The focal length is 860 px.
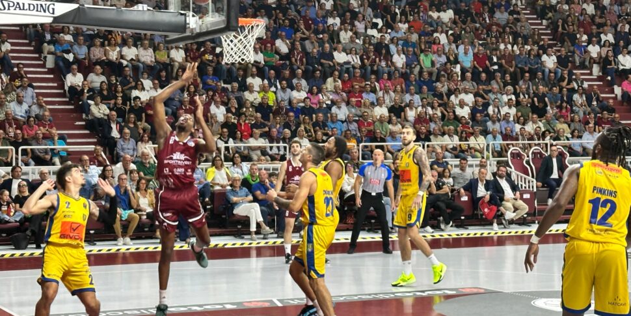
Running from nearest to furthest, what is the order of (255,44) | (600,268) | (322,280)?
(600,268)
(322,280)
(255,44)

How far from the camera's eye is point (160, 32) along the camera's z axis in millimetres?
11367

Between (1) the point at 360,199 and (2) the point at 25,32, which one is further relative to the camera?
(2) the point at 25,32

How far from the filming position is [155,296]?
10273mm

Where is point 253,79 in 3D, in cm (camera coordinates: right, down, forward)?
(-153, -194, 2120)

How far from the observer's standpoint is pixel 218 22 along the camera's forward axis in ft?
38.8

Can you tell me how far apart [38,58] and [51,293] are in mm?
14575

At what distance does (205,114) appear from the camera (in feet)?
63.4

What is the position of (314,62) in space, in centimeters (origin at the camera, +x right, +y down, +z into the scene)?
(-3, -251, 2267)

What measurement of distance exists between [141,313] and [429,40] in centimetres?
1761

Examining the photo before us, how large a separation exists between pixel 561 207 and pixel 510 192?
12214 mm

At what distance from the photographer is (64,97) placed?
1994 centimetres

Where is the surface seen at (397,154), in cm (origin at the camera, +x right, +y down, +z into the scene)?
(184, -9, 1922)

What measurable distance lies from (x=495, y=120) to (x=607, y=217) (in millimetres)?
16433

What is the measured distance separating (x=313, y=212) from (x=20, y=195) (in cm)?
824

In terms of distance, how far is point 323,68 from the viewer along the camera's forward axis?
74.2 feet

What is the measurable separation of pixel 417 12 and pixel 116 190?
13935 mm

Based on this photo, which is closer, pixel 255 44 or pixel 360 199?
pixel 360 199

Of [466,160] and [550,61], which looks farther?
[550,61]

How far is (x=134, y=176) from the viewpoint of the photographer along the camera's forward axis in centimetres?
1584

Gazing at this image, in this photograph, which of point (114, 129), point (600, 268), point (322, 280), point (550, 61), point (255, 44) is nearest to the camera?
point (600, 268)

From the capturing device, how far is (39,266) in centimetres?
1266

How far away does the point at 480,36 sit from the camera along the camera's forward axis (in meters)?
26.8
